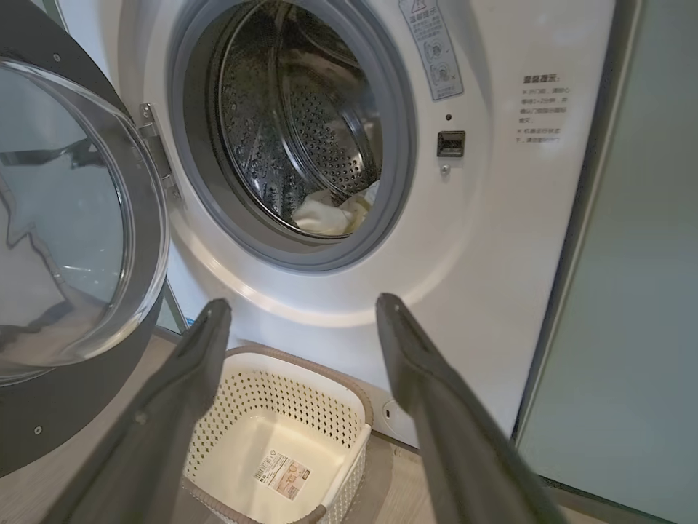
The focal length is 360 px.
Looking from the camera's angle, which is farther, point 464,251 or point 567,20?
point 464,251

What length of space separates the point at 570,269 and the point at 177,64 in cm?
45.0

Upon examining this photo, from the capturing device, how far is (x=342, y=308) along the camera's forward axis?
1.567 feet

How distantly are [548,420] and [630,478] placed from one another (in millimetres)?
104

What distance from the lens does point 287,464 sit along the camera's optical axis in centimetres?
55.6

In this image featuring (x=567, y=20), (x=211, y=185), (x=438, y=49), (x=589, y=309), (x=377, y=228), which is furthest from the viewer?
(x=211, y=185)

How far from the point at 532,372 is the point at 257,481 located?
42.7cm

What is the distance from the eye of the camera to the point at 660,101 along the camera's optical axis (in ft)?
0.758

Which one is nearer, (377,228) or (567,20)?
(567,20)

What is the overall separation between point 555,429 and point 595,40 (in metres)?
0.370

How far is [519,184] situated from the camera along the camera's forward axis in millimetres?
289

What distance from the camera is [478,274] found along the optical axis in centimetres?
34.5

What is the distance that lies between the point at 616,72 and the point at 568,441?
1.198 feet

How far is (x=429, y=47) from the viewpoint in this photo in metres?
0.276

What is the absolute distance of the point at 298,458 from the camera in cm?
56.4

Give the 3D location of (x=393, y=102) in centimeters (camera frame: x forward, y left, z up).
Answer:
(30.7, -3.7, 13.6)

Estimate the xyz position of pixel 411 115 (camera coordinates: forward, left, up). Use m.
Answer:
(0.310, -0.052, 0.125)

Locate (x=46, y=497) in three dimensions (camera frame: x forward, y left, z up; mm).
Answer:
(529, 515, -406)

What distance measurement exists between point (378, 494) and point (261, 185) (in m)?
0.545

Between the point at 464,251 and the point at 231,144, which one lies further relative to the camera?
the point at 231,144

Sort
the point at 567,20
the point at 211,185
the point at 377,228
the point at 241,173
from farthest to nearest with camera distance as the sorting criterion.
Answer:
the point at 241,173 > the point at 211,185 > the point at 377,228 > the point at 567,20

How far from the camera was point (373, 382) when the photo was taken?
50.8 cm

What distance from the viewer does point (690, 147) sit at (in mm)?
237
